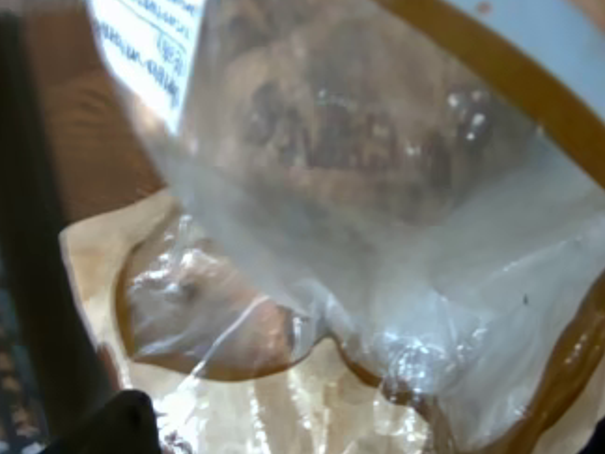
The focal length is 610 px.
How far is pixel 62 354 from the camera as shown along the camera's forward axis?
0.402 metres

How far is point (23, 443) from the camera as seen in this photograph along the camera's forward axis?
0.386 metres

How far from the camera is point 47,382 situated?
39.5 centimetres

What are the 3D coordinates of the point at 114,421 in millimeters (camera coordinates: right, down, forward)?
(-25, 26, 83)

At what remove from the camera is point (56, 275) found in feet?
1.302

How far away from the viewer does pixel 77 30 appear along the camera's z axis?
256 mm

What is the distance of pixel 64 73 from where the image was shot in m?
0.293

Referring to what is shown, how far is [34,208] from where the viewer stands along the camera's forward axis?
1.271ft

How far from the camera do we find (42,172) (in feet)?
1.276

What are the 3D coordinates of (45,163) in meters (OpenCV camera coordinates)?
(-0.160, -0.040, 0.386)

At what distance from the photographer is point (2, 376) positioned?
14.84 inches
